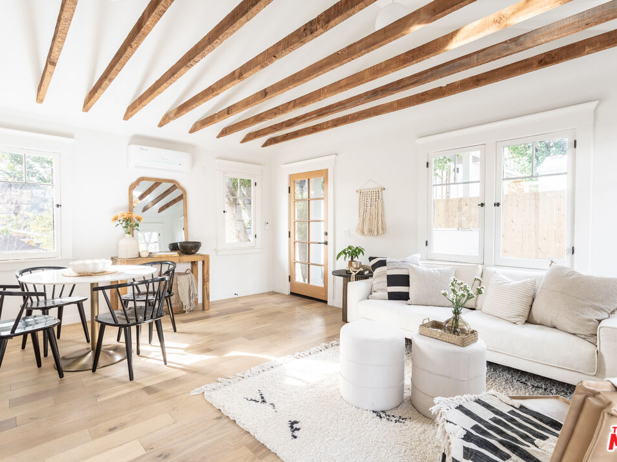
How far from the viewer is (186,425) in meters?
2.02

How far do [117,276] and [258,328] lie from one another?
164 centimetres

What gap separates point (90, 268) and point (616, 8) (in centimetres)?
404

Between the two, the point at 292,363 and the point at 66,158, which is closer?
the point at 292,363

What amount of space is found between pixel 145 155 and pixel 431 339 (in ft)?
13.4

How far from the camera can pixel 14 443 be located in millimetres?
1852

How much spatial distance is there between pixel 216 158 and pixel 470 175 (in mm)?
3639

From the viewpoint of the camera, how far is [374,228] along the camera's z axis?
4330 mm

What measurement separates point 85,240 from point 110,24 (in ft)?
8.43

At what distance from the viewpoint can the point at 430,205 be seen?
3.85 meters

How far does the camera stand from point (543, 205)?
3.07m

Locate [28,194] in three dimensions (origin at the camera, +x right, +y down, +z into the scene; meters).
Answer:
(-3.13, -0.41, 3.83)

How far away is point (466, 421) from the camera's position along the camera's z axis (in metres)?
1.32

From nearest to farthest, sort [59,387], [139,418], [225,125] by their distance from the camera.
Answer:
[139,418] → [59,387] → [225,125]

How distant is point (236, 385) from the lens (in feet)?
8.11

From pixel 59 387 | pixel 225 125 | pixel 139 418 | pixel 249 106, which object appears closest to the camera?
pixel 139 418

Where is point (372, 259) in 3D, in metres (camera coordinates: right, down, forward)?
(0.76, 0.34, 4.02)

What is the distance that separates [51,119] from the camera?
12.9 feet

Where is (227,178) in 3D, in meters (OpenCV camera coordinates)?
(-1.30, -0.84, 5.44)

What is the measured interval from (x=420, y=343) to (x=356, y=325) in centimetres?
46

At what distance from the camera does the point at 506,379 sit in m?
2.53

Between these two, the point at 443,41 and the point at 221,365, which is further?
the point at 221,365

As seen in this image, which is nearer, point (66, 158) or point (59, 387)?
point (59, 387)
